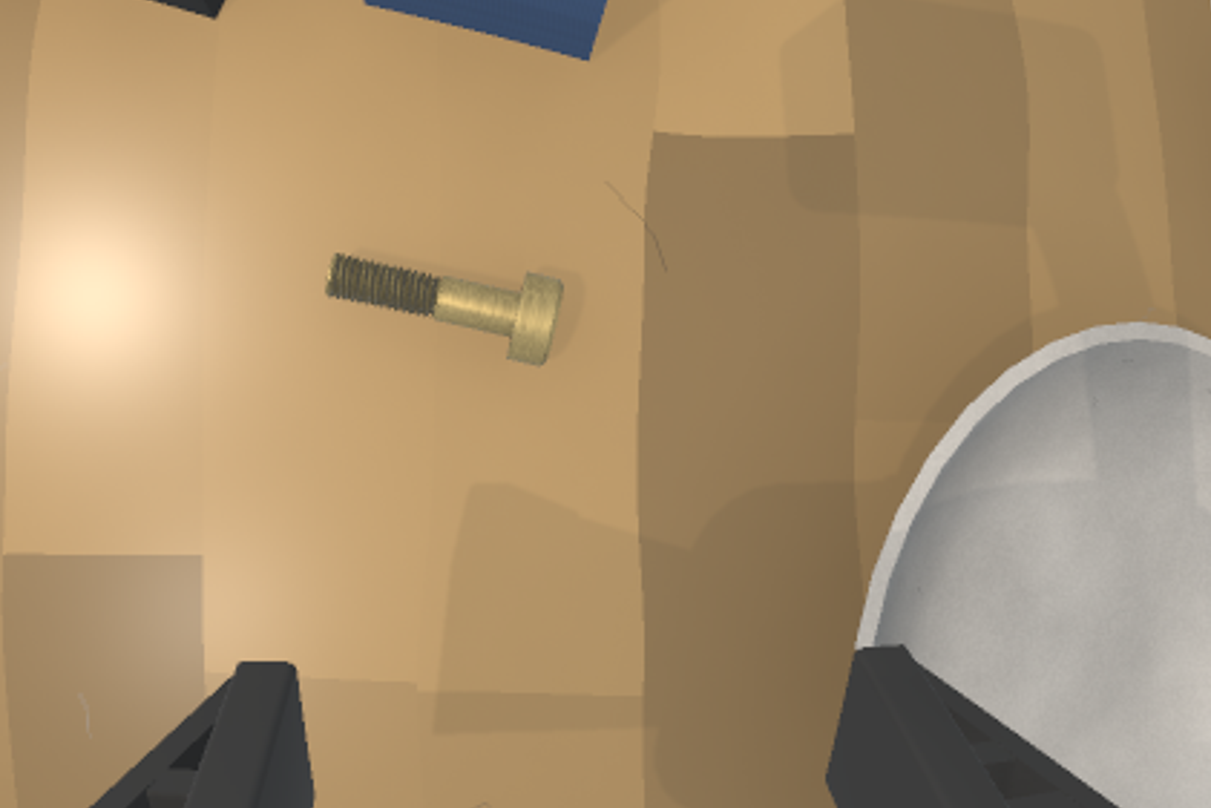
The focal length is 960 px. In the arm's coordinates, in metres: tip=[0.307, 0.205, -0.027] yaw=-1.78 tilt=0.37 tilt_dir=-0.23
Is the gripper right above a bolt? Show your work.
Bolt: at (458, 303)
Going straight down, the gripper lands at: (540, 621)
Error right in the picture: about -0.014 m
Error up in the picture: about 0.055 m
Picture right, in the arm's axes = (cos(yaw), sin(yaw)) = (cos(-1.78), sin(-1.78)) = (-0.208, -0.978)
Picture up, in the arm's axes = (-sin(yaw), cos(yaw)) = (0.978, -0.208)
Move = error right * picture right + error up * picture up = -0.014 * (-0.208, -0.978) + 0.055 * (0.978, -0.208) = (0.057, 0.002) m
Target = tip + move = (0.307, 0.205) + (0.057, 0.002) = (0.364, 0.207) m
Length of the move = sqrt(0.057^2 + 0.002^2) = 0.057 m
Lined up (within 0.02 m)? 0.057 >= 0.02, so no
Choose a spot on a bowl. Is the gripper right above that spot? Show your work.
Bowl: at (1126, 576)
Going straight down, the gripper lands at: (540, 621)
Error right in the picture: about 0.122 m
Error up in the picture: about 0.003 m
Picture right, in the arm's axes = (cos(yaw), sin(yaw)) = (cos(-1.78), sin(-1.78)) = (-0.208, -0.978)
Picture up, in the arm's axes = (-sin(yaw), cos(yaw)) = (0.978, -0.208)
Move = error right * picture right + error up * picture up = 0.122 * (-0.208, -0.978) + 0.003 * (0.978, -0.208) = (-0.022, -0.120) m
Target = tip + move = (0.307, 0.205) + (-0.022, -0.120) = (0.285, 0.085) m
Length of the move = sqrt((-0.022)^2 + (-0.120)^2) = 0.122 m
Lined up (within 0.02 m)? 0.122 >= 0.02, so no
